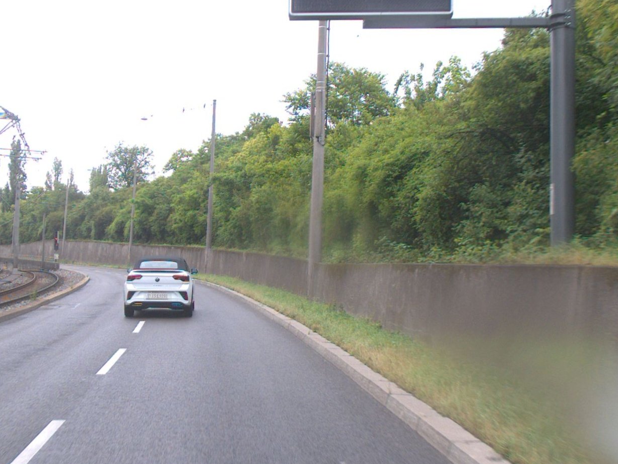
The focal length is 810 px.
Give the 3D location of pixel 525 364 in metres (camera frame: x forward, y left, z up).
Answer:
(9.02, -2.34, -1.37)

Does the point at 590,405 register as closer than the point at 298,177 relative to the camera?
Yes

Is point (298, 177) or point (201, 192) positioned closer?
point (298, 177)

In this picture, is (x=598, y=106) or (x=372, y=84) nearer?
(x=598, y=106)

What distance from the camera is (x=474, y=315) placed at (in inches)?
426

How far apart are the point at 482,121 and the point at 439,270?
3.66m

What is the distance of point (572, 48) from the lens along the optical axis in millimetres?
12564

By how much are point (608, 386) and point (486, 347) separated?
10.1 feet

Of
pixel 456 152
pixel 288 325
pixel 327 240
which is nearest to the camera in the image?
pixel 456 152

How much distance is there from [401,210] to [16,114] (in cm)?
1944

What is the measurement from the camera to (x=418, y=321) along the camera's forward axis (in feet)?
43.9

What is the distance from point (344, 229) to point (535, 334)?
16290 mm

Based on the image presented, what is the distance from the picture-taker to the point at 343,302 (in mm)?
17932

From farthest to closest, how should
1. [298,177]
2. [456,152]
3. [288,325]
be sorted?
1. [298,177]
2. [288,325]
3. [456,152]

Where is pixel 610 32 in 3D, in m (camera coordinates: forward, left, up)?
(10.09, -3.60, 2.27)

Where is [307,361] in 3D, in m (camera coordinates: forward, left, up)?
(11.93, 0.02, -1.81)

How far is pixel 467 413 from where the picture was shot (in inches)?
277

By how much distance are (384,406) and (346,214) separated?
1635cm

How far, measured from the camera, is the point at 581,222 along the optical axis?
38.5 ft

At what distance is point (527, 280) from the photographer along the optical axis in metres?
9.26

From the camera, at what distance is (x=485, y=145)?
15.5 m

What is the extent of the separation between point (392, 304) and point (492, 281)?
4936 mm

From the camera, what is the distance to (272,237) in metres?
41.6
